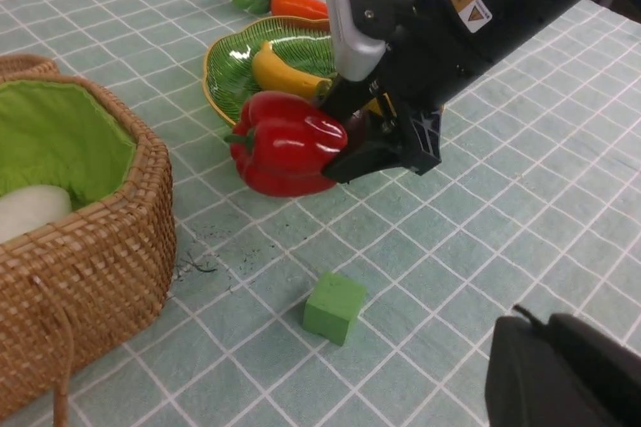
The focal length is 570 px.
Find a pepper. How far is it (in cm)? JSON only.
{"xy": [287, 137], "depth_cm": 42.2}
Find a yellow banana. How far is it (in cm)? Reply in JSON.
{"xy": [278, 77], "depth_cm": 59.7}
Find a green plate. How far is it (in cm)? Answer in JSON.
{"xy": [298, 36], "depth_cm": 66.7}
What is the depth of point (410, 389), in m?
0.418
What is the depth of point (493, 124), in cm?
66.0
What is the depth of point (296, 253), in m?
0.496
